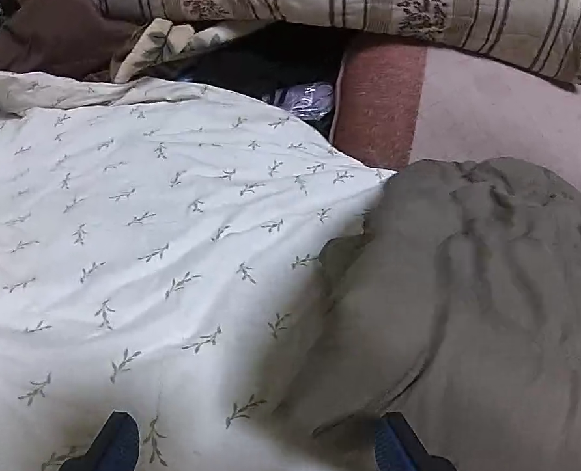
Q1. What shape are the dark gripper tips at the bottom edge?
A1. Rounded at the top

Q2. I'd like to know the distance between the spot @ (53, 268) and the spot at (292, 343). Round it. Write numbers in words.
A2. nineteen centimetres

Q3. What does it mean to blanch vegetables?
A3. Boil briefly, then cool in ice water

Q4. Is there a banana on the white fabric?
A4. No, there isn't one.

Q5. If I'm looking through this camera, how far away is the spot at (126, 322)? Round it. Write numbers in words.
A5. twenty-three centimetres

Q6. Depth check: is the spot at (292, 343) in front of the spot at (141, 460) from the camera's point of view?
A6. nope

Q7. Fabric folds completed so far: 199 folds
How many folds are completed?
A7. 199 folds

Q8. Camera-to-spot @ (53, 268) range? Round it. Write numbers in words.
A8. twenty-six centimetres

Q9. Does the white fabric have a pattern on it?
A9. Yes, it has a pattern of small leafy sprigs.

